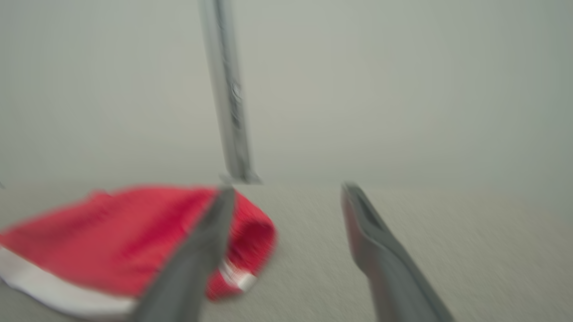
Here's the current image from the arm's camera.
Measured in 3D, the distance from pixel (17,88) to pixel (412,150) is 115cm.
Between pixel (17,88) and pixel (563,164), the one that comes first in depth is pixel (563,164).
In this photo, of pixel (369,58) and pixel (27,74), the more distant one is pixel (27,74).
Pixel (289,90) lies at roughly 65cm from the camera.
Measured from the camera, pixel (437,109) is 61cm away.
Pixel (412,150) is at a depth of 66cm.
